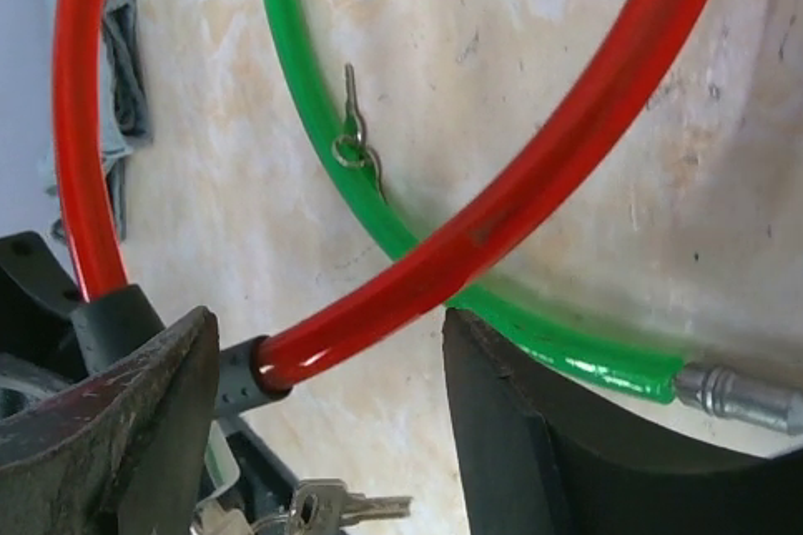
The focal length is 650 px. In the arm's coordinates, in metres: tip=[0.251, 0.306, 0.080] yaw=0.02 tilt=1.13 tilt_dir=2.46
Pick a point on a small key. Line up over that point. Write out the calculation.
Small key: at (325, 505)
Where the gripper would land: (336, 318)
Error right in the image ≈ -0.015 m
Error up in the image ≈ -0.061 m
Image right, in the arm's axes = (cos(yaw), sin(yaw)) = (cos(0.02), sin(0.02)) = (1.000, 0.020)
Image up, in the arm's axes = (-sin(yaw), cos(yaw)) = (-0.020, 1.000)
Move = error right × image right + error up × image up = -0.015 × (1.000, 0.020) + (-0.061) × (-0.020, 1.000) = (-0.014, -0.061) m
New position = tip + move = (0.251, 0.306) + (-0.014, -0.061) = (0.237, 0.245) m
Length of the move = √((-0.014)² + (-0.061)²) = 0.063 m
Lined up before moving (within 0.02 m)? 0.063 ≥ 0.02, so no
